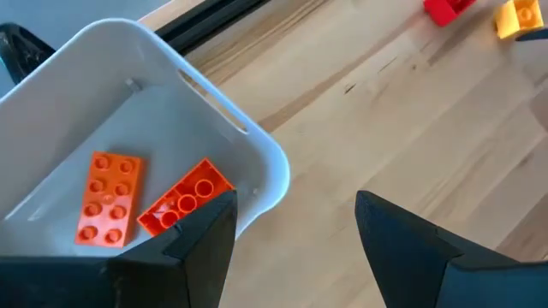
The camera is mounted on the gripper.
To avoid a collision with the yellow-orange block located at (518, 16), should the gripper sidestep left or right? left
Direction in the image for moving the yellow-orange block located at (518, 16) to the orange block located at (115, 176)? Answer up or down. down
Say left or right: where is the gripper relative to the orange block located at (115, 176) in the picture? right
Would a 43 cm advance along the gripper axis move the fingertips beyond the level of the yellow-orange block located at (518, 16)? yes
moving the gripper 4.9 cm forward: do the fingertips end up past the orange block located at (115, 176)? no
